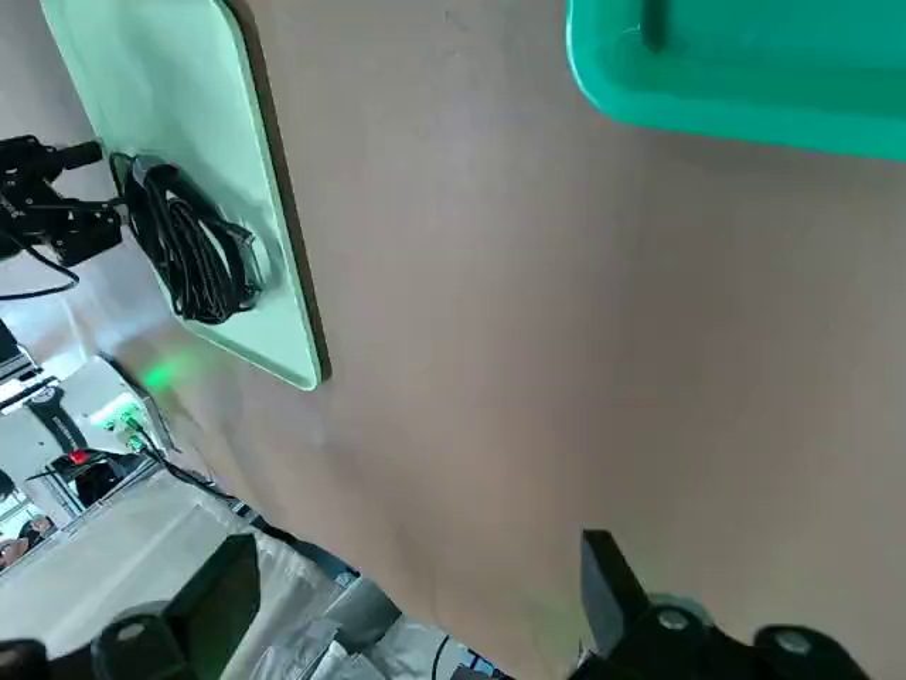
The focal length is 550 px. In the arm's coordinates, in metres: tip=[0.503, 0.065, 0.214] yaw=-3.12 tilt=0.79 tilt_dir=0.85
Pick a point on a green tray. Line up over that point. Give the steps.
Green tray: at (807, 74)
Spot straight below the gripper: (661, 239)
Offset right in the picture ≈ 0.041 m
Offset up in the picture ≈ 0.088 m
Picture right, in the arm's axes = (cos(yaw), sin(yaw)) = (cos(-3.12), sin(-3.12)) = (-1.000, -0.022)
Picture up, in the arm's axes = (-sin(yaw), cos(yaw)) = (0.022, -1.000)
Move = offset right × picture right + offset up × picture up = 0.041 × (-1.000, -0.022) + 0.088 × (0.022, -1.000) = (-0.039, -0.089) m
Target = tip + move = (0.503, 0.065) + (-0.039, -0.089) = (0.464, -0.024) m
Length of the move = √((-0.039)² + (-0.089)²) = 0.097 m
Lined up before the move (within 0.02 m)? 0.097 ≥ 0.02, so no
